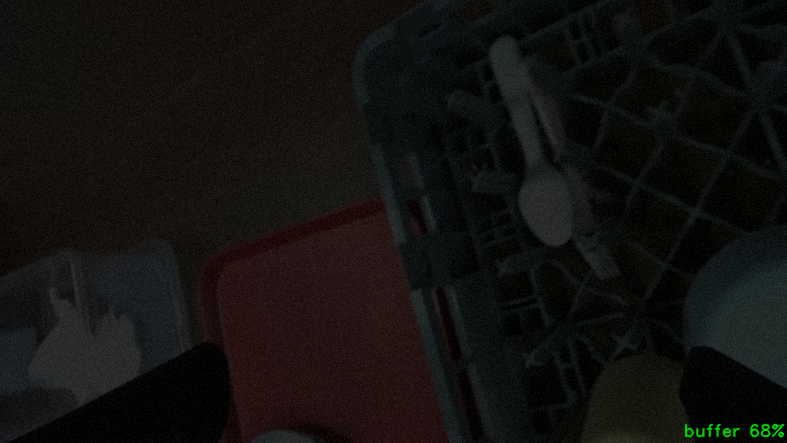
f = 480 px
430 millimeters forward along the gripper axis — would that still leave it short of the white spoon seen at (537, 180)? No
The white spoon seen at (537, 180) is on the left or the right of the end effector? right
